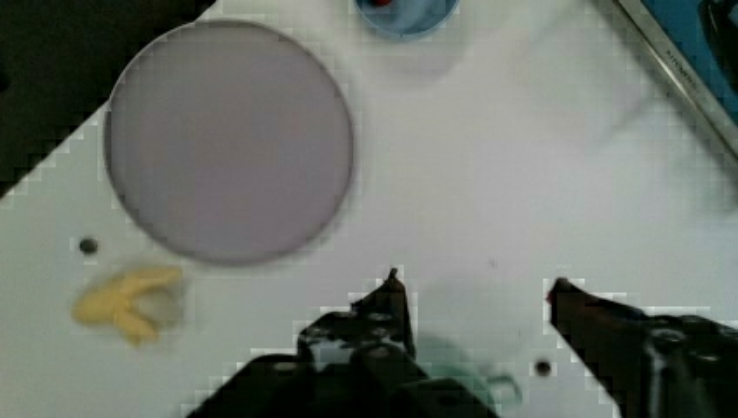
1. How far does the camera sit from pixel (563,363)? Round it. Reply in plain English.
It's roughly 54 cm from the lens.
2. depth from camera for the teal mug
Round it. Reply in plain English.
54 cm or so.
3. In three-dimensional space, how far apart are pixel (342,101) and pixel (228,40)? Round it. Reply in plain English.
12 cm or so.
